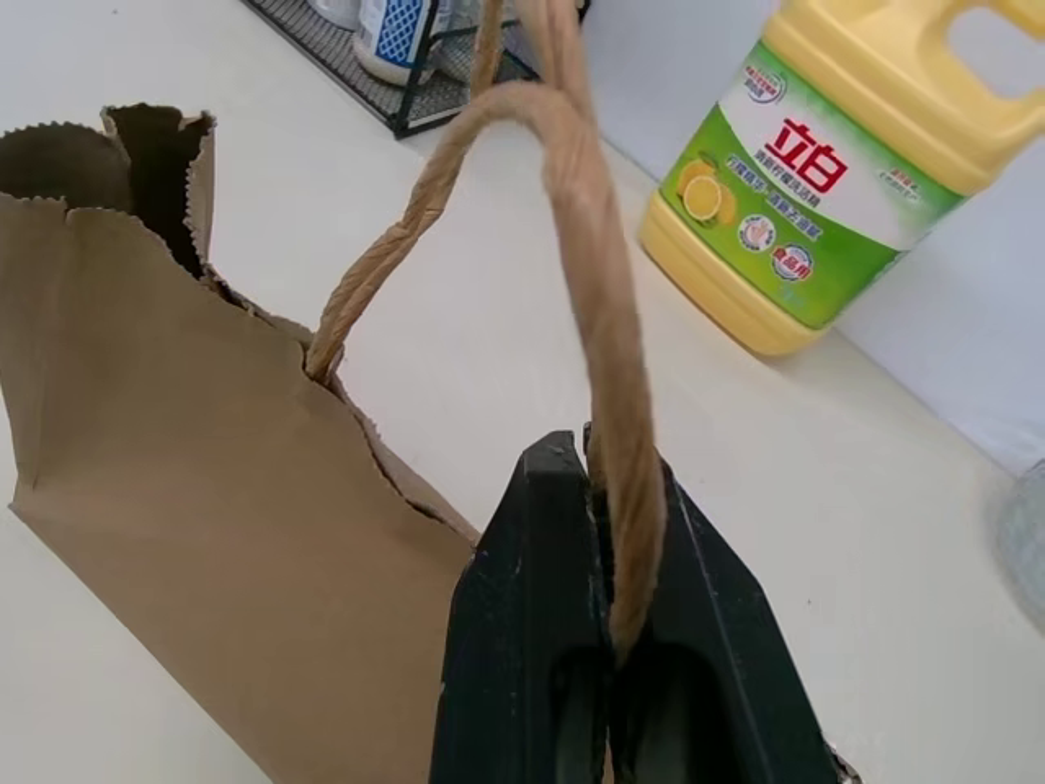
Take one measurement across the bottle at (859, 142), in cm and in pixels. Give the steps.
Physical size ≈ 13.4 cm
Edge pixels: (761, 41), (936, 221)
Size in pixels = sqrt((936 - 761)^2 + (221 - 41)^2) = 251 px
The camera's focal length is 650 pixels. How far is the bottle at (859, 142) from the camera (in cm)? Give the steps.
Distance = focal length * physical size / size in pixels = 650 * 13.4 / 251 = 34.7 cm
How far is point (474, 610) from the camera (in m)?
0.061
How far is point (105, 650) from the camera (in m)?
0.183
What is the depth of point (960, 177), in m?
0.314
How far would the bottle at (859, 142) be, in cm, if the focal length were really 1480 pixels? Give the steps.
Distance = focal length * physical size / size in pixels = 1480 * 13.4 / 251 = 79.0 cm
